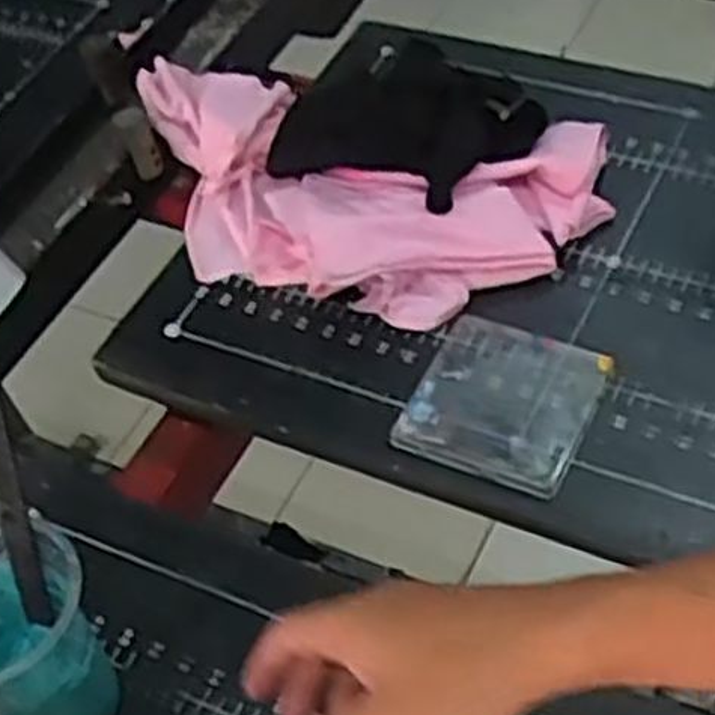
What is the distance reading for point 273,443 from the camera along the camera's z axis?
704 millimetres

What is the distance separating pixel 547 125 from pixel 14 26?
0.512 meters

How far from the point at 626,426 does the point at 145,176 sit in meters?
0.405

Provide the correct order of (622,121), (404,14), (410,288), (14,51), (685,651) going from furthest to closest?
(404,14) > (14,51) > (622,121) > (410,288) > (685,651)

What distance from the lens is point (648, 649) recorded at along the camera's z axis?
41.4 cm

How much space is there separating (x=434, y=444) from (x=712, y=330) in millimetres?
190

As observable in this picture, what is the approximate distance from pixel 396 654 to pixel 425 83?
46.4 cm

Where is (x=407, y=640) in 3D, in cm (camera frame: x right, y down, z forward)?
(2.0, 11.3, 44.6)

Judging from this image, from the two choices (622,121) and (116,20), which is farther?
(116,20)

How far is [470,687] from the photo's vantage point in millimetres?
433

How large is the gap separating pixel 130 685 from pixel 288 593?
0.097 m

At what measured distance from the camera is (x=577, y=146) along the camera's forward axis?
77.8cm

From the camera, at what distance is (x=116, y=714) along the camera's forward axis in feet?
1.938

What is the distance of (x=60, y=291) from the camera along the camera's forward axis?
30.78 inches

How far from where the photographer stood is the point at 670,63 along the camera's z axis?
2.475 m

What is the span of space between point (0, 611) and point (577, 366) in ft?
1.171

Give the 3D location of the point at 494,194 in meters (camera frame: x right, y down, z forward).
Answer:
(0.091, -0.107, 0.760)

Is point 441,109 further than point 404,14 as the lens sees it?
No

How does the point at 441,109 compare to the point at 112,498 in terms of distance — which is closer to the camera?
the point at 112,498

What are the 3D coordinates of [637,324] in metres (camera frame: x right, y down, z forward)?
(0.175, -0.021, 0.710)

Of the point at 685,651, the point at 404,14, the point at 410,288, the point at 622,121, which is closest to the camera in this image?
the point at 685,651

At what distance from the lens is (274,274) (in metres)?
0.777

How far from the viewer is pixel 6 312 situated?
2.425ft
